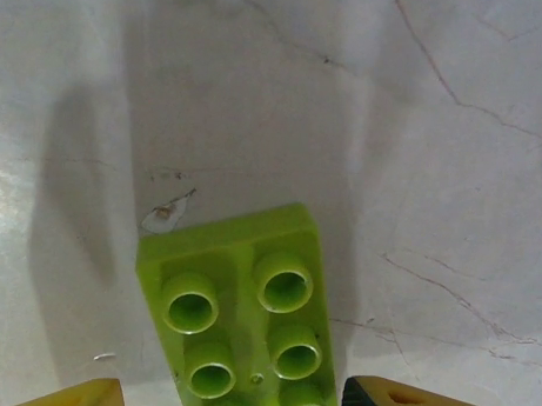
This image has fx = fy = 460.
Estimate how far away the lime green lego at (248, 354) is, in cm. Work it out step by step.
True size ~ 3.1 cm
Edge pixels: (172, 372), (330, 336)
Apparent size = sqrt((330 - 172)**2 + (372 - 336)**2) = 162 px
Distance from the camera = focal length * true size / apparent size = 460 * 3.1 / 162 = 8.8 cm
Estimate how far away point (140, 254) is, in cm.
8.2
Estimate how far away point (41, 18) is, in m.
0.067
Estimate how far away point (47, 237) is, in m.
0.083
